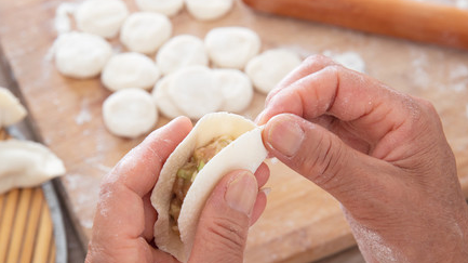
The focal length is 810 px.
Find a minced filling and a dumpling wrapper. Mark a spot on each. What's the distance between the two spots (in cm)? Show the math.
Minced filling: pixel (190, 175), depth ~ 38.6 cm
Dumpling wrapper: pixel (205, 178), depth ~ 36.0 cm
Offset across the image ~ 0.8 cm
Depth offset = 38.6 - 36.0 = 2.6 cm
Total distance = sqrt(offset across the image**2 + depth offset**2) = sqrt(0.8**2 + 2.6**2) = 2.7 cm
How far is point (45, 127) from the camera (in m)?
0.528
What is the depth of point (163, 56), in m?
0.560
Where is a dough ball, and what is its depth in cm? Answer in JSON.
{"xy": [130, 71], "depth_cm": 54.9}
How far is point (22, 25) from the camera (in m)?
0.582
